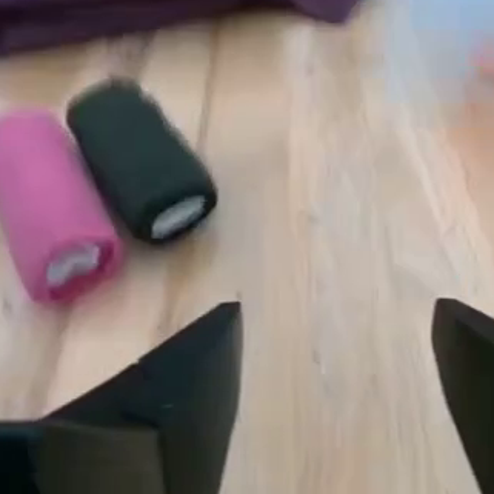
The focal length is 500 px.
1. Swiping the pink roll at pixel x=62, y=239 away from the gripper: left or right, from the camera's view?
left
2. Suppose the robot wants the black roll at pixel x=154, y=183 dead centre in its view. Should it rotate the camera left or right?
left
3. If you flipped this picture across its vertical axis, on which side of the black roll at pixel x=154, y=183 would the pink roll at pixel x=62, y=239 be: left or right?
right
